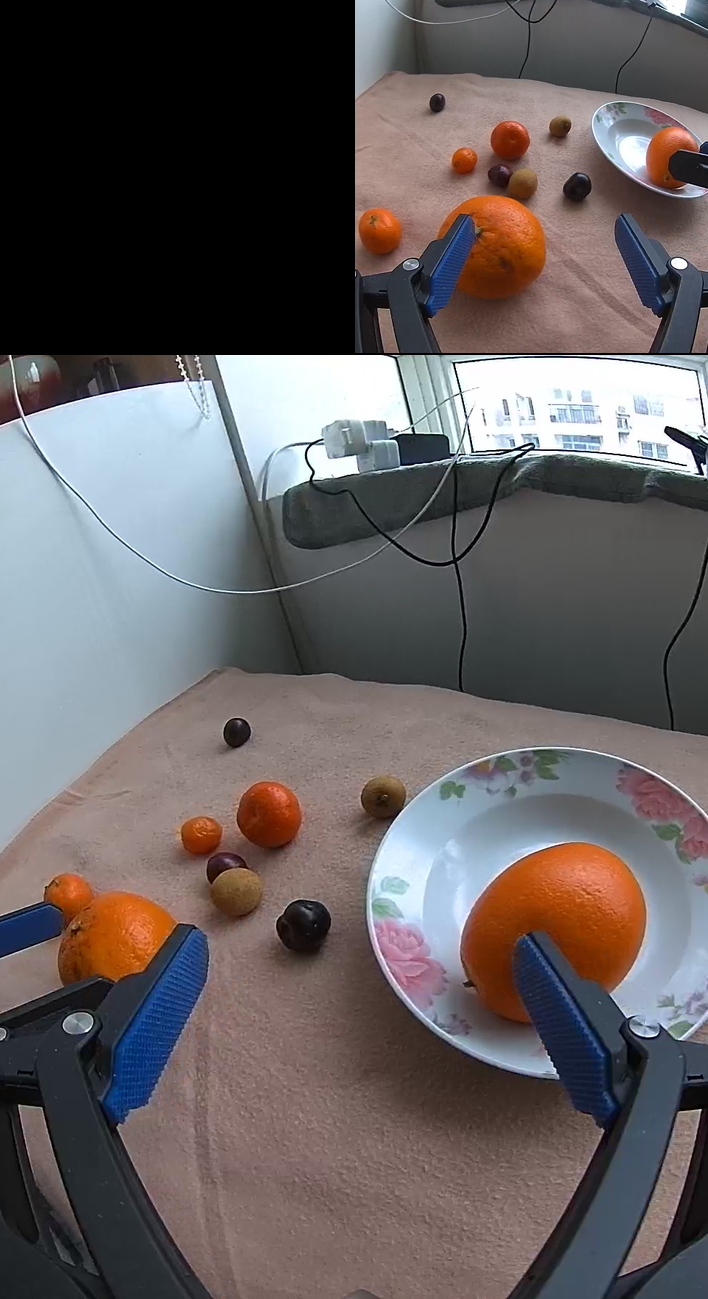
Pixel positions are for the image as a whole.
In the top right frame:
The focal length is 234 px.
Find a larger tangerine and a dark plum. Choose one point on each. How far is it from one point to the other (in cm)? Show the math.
Larger tangerine: pixel (510, 139), depth ≈ 23.4 cm
Dark plum: pixel (577, 186), depth ≈ 21.1 cm
Gap in the image plane ≈ 7.8 cm
Depth gap = 23.4 − 21.1 = 2.3 cm
Distance = √(gap in the image plane² + depth gap²) = √(7.8² + 2.3²) = 8.1 cm
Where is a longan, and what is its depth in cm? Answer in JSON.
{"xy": [523, 183], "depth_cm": 20.5}
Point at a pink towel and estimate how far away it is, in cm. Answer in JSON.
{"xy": [569, 321], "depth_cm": 13.4}
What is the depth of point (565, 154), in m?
0.269
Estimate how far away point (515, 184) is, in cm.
20.5
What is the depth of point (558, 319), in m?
0.133
